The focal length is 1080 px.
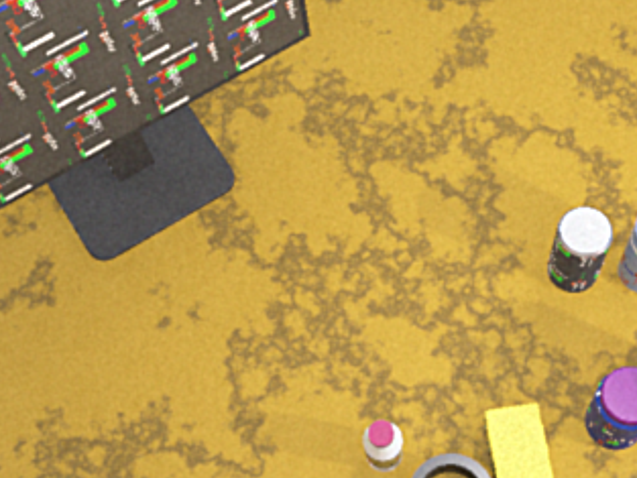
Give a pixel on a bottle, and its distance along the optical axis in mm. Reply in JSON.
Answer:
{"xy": [383, 446], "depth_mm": 1201}

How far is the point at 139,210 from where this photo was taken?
4.770 ft

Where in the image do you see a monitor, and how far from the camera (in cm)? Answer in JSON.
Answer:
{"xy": [68, 68], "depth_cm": 122.4}

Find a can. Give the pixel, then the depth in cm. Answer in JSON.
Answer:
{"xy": [578, 249], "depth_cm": 125.3}

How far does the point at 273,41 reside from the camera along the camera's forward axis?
1394mm

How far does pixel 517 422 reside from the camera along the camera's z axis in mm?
1258

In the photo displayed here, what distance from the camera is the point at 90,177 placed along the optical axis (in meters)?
1.481

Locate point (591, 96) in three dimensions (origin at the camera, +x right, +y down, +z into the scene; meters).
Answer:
(0.376, -0.196, 1.477)

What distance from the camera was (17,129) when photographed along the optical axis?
1259mm

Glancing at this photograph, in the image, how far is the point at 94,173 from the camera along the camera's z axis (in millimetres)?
1483

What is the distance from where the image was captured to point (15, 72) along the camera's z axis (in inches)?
46.63

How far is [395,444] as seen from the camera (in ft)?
3.998
